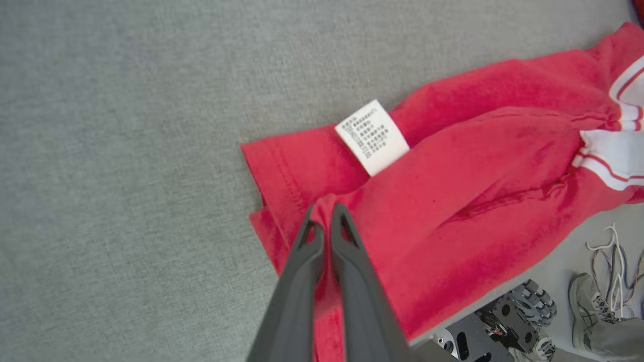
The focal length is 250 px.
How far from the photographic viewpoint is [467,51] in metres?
0.169

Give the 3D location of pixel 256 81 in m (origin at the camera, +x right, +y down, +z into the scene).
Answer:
(-0.035, -0.052, 0.134)

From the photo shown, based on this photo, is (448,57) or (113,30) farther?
(448,57)

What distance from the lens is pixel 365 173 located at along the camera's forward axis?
145 millimetres

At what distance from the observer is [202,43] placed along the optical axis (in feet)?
0.423

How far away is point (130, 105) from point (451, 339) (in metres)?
0.594

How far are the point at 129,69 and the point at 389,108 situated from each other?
14.4cm

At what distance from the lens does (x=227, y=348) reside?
0.133 metres

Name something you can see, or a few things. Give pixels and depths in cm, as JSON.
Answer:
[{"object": "white care label", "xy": [372, 136], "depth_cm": 13.8}]

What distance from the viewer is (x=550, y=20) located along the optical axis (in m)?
0.201

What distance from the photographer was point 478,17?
175 mm

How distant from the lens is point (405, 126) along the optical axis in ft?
0.492

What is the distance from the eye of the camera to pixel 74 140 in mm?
115

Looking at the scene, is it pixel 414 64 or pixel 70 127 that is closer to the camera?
pixel 70 127

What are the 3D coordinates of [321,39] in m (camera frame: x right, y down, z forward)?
(0.001, -0.080, 0.144)

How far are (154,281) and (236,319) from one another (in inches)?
1.87

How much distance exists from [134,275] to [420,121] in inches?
7.21
